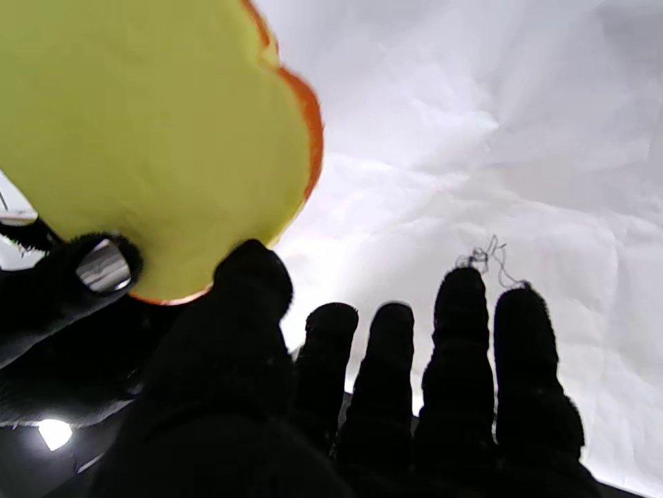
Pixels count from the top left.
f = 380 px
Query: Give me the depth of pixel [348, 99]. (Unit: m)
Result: 0.796
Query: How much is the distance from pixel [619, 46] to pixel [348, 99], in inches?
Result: 18.7
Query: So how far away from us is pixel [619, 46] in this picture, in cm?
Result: 56.9
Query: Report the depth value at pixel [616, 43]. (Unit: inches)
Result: 22.5
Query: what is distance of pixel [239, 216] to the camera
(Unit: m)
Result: 0.118
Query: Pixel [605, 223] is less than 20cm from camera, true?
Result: No
